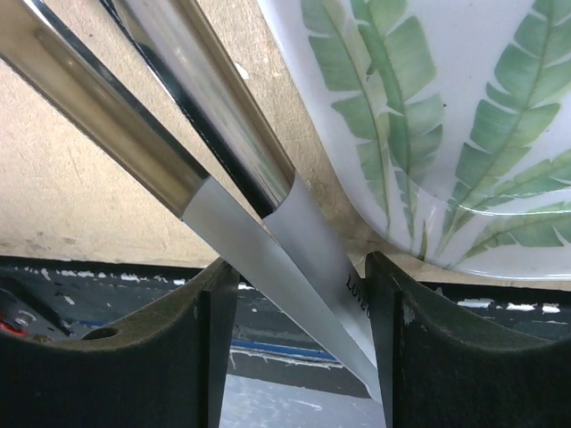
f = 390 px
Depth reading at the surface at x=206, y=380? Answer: Estimated at 9.8 cm.
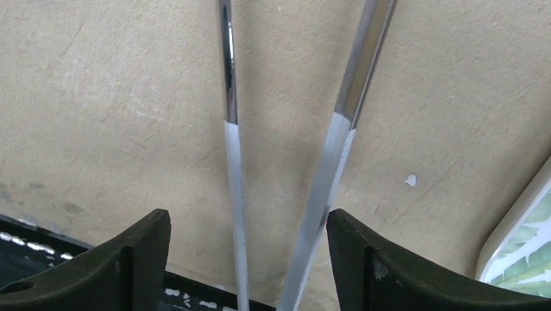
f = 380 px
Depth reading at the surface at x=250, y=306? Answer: Estimated at 20.2 cm.
